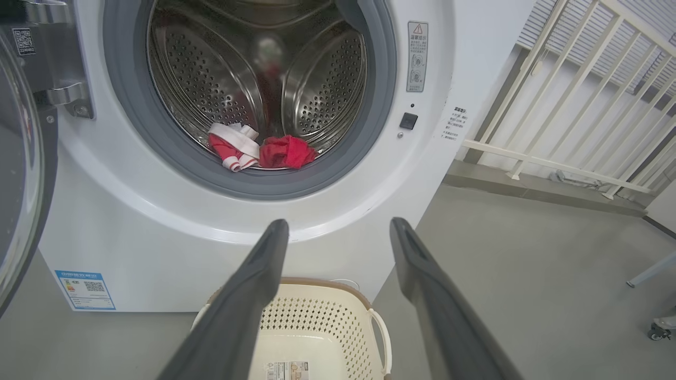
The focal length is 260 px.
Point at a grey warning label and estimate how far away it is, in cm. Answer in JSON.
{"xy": [416, 56], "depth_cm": 31.8}
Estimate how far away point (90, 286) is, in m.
0.411
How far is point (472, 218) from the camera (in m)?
1.127
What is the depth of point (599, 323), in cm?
75.8
